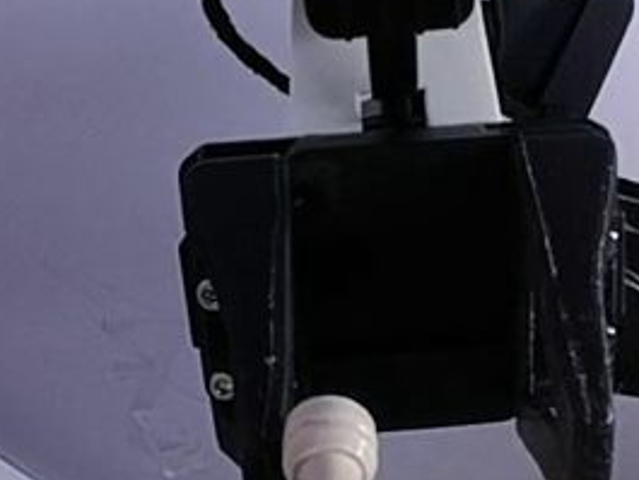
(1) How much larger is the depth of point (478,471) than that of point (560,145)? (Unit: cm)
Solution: 42.6 centimeters
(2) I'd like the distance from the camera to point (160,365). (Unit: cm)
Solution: 59.1 centimeters
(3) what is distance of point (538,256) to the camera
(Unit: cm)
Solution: 15.4 centimeters
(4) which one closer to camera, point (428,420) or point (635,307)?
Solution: point (428,420)
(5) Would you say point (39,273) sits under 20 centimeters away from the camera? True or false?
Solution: false
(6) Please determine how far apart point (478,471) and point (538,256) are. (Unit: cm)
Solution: 47.3 centimeters
